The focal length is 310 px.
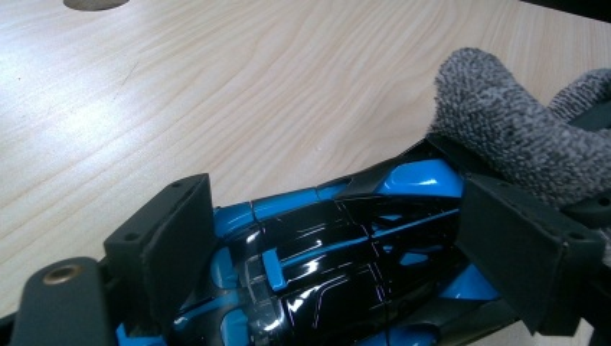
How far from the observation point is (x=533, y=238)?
0.063 metres

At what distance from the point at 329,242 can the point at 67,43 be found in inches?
9.20

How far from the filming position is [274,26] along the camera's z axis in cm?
24.3

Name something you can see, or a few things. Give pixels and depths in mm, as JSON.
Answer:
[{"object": "shiny blue-and-black toy car", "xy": [339, 244], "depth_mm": 83}]

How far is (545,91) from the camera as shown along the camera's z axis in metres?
0.211

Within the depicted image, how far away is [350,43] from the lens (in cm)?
23.4

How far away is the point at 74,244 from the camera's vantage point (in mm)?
121

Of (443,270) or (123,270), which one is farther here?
(443,270)

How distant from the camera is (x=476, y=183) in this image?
0.081 m

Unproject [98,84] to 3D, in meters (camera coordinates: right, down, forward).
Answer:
(-0.122, -0.052, 0.184)

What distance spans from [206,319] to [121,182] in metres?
0.093

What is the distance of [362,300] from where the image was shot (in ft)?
0.246

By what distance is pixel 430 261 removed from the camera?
0.088 meters

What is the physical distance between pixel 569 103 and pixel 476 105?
0.194 ft

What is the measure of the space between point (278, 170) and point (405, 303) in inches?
3.51

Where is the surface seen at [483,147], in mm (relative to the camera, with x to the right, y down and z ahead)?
(61, -8, 106)

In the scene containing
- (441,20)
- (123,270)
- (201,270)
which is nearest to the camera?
(123,270)

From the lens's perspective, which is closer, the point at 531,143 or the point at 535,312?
the point at 535,312
